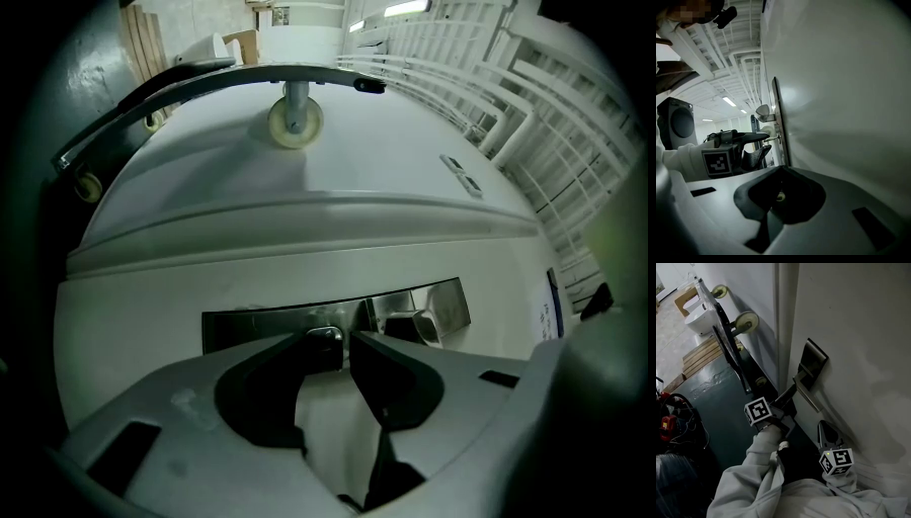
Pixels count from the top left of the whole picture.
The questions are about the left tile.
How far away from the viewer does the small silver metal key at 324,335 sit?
Around 13.0 cm.
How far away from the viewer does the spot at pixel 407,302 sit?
Around 15.2 cm.
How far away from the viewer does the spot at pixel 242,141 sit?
Around 33.5 cm.
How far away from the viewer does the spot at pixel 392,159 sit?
Around 35.0 cm.
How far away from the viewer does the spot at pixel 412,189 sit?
Around 30.1 cm.
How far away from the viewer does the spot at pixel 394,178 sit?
Around 31.1 cm.
